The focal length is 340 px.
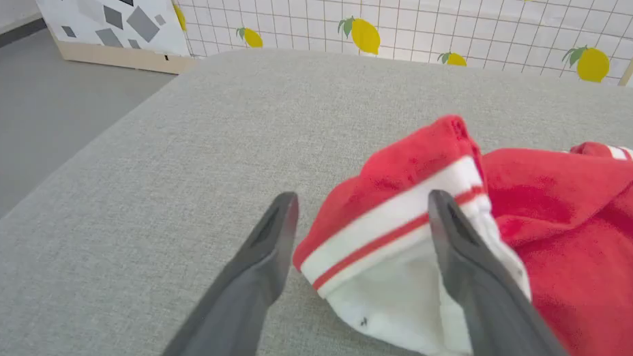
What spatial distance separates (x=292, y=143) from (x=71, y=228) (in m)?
0.167

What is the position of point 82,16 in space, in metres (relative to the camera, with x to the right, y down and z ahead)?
(-0.757, -0.524, 1.130)

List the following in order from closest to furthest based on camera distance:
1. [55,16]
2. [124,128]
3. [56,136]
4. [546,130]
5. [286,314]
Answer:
[286,314] → [546,130] → [124,128] → [56,136] → [55,16]

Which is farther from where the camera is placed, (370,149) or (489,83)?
(489,83)

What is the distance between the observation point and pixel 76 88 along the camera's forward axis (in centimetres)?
116.9

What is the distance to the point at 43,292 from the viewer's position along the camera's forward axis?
208 mm

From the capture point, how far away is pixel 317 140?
0.283m

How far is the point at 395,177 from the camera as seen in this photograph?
11.3cm

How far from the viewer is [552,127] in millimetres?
280

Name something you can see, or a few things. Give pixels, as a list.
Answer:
- striped hem (387,224)

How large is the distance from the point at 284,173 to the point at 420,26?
0.757 metres

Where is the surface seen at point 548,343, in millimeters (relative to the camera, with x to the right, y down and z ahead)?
(41, 30, 54)

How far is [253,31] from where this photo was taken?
3.239 ft

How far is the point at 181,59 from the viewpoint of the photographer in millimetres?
1128

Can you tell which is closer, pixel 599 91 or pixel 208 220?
pixel 208 220

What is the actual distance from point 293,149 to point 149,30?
1053mm

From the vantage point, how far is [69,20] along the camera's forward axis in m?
1.154

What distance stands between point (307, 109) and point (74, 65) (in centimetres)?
135.2
